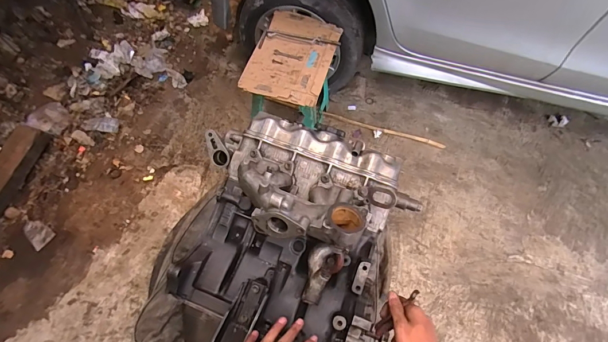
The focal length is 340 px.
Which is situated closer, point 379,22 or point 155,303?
point 155,303

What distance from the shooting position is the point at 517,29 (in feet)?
4.099

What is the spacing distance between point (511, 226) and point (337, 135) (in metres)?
1.155

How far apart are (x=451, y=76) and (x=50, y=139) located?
1.703 m

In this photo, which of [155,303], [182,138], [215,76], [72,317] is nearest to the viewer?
[155,303]

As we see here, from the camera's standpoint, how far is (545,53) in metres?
1.251

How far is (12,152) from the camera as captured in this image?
1350 mm

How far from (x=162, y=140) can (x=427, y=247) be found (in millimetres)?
1251

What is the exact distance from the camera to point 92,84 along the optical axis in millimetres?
1570

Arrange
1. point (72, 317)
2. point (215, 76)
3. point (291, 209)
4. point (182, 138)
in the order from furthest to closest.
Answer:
point (215, 76) > point (182, 138) > point (72, 317) > point (291, 209)

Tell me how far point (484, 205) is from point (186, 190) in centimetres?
130.6

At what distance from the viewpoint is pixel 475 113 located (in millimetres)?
1699

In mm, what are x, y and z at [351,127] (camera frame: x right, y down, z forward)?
(231, -212, 1644)

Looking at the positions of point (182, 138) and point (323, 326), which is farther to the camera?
point (182, 138)

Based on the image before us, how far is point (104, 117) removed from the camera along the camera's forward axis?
1551mm

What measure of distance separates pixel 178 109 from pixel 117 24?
0.610 metres

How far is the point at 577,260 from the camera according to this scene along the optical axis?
1.350 meters

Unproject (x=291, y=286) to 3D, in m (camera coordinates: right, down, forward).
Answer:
(-0.022, 0.204, 0.598)

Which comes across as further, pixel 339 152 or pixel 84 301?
pixel 84 301

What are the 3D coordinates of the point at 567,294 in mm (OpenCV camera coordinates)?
(1005, 472, 1284)

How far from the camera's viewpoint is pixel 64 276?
1.249 metres

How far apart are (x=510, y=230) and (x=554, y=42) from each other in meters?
0.745

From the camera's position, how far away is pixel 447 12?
1.250 metres
